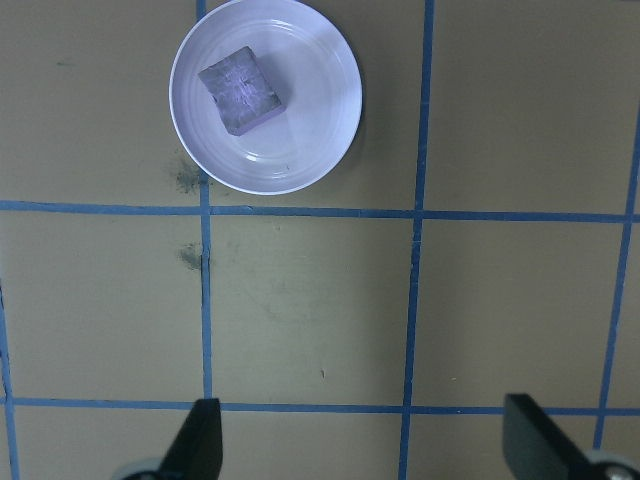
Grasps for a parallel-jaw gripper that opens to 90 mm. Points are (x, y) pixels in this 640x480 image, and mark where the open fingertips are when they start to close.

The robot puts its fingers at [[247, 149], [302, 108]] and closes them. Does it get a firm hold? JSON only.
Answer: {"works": false, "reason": "slips"}

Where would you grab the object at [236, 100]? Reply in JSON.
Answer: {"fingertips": [[212, 113], [277, 75]]}

